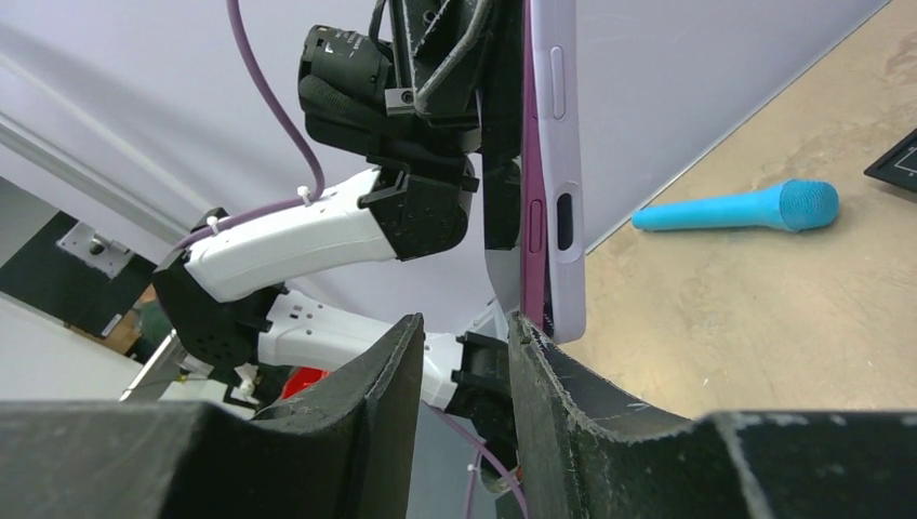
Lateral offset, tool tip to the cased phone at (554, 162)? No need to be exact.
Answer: right: 1 in
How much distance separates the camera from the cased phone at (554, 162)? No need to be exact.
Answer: 5 in
